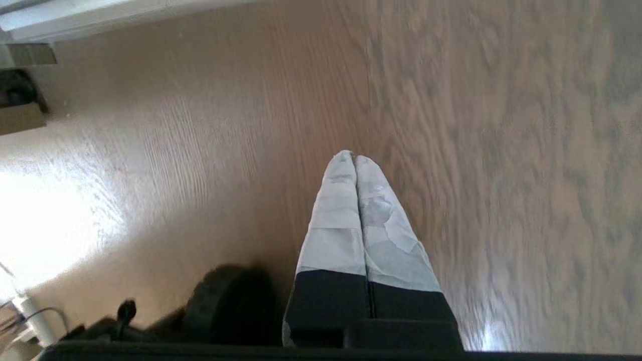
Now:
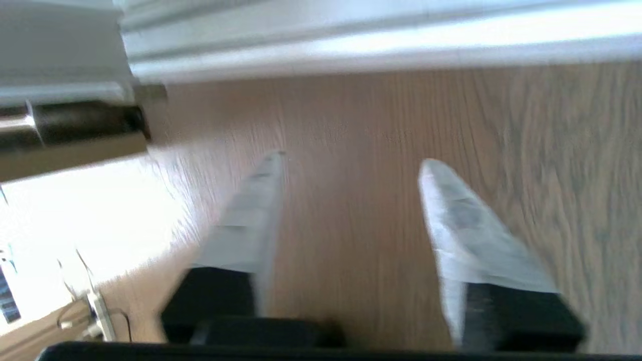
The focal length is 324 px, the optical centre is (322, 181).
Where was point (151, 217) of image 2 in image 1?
[67, 198]
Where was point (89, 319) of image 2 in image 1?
[17, 325]
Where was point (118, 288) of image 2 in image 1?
[48, 288]
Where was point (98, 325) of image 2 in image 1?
[30, 328]
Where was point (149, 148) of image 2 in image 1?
[50, 122]
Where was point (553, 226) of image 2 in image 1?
[418, 132]
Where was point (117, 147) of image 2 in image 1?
[7, 121]
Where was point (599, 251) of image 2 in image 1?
[454, 147]
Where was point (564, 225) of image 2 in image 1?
[425, 129]
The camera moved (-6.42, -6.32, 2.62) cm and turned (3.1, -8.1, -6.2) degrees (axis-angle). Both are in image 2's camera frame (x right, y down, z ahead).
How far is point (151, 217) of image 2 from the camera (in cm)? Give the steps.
In image 1: (67, 198)
Lens distortion: small
With the camera's turn undone = (67, 198) rotated by (-3.1, 8.1, 6.2) degrees = (133, 190)
Parallax in y = 190 - 217 = -27 px
Pixels from centre = 190 - 181 = 9 px
Depth = (focal length * move down - pixels from centre * move ahead) / parallax = (324 * (-6.32) - 9 * 2.62) / (-27) = (-2047.68 - 23.58) / (-27) = -2071.26 / (-27) = 76.7 cm
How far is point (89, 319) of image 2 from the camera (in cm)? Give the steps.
In image 1: (17, 325)
Lens distortion: small
With the camera's turn undone = (17, 325) rotated by (-3.1, 8.1, 6.2) degrees = (76, 300)
Parallax in y = 300 - 319 = -19 px
Pixels from centre = 300 - 181 = 119 px
Depth = (focal length * move down - pixels from centre * move ahead) / parallax = (324 * (-6.32) - 119 * 2.62) / (-19) = (-2047.68 - 311.78) / (-19) = -2359.46 / (-19) = 124.2 cm
